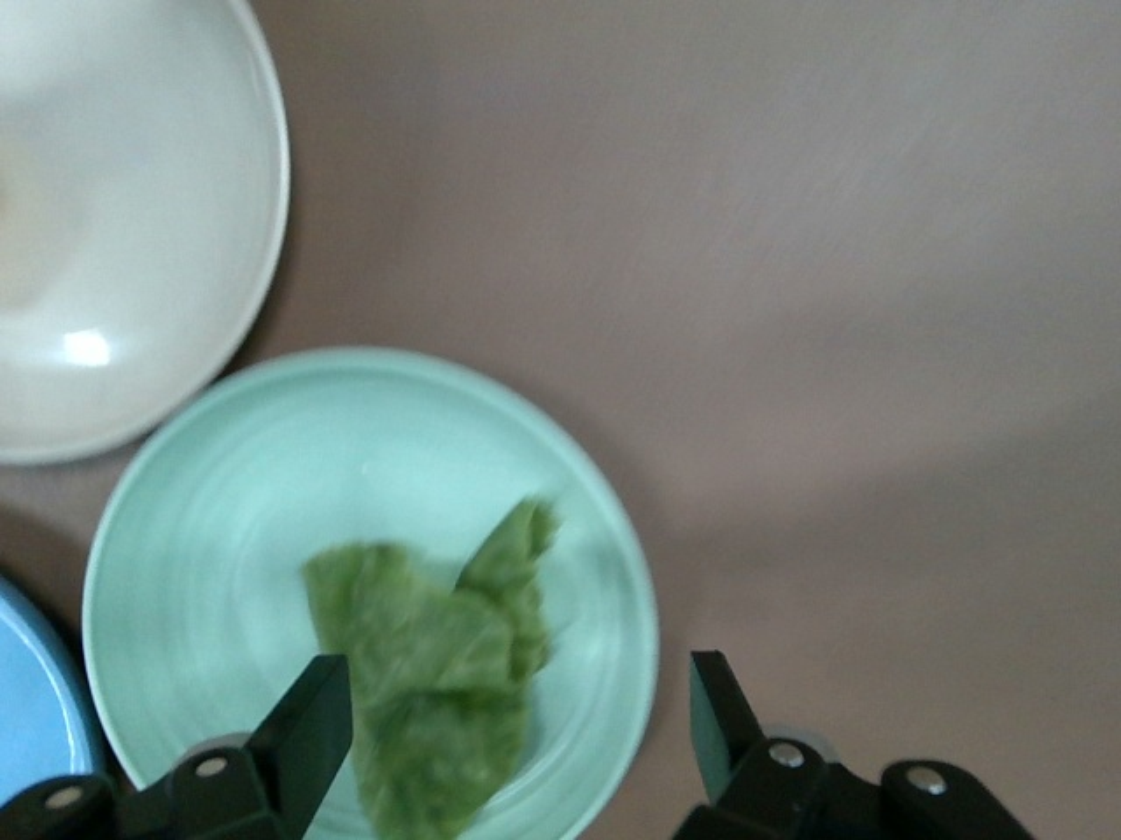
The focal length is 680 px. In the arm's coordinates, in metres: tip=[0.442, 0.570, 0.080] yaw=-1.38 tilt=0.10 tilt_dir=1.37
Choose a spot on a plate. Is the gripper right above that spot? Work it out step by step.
Plate: pixel (312, 450)
Spot straight below the gripper: (549, 579)
Error right in the image ≈ -0.083 m
Error up in the image ≈ 0.045 m
Image right, in the arm's axes = (cos(yaw), sin(yaw)) = (cos(-1.38), sin(-1.38)) = (0.190, -0.982)
Image up, in the arm's axes = (-sin(yaw), cos(yaw)) = (0.982, 0.190)
Move = error right · image right + error up · image up = -0.083 · (0.190, -0.982) + 0.045 · (0.982, 0.190) = (0.028, 0.090) m
Target = tip + move = (0.442, 0.570) + (0.028, 0.090) = (0.470, 0.660) m
Length of the move = √(0.028² + 0.090²) = 0.094 m
Lined up (within 0.02 m)? 0.094 ≥ 0.02, so no
